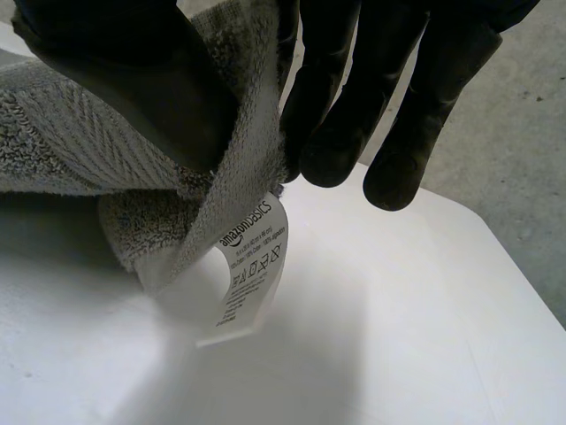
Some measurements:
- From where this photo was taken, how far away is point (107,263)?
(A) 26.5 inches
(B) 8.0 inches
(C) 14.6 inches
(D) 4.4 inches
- B
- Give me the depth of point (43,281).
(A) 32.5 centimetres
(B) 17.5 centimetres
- B
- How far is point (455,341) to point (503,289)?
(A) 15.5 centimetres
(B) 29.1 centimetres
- A
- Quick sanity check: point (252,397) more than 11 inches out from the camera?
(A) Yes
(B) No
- B
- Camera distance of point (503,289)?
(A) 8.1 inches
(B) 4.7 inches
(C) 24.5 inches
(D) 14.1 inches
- D
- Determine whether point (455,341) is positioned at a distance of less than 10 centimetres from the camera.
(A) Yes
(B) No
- B
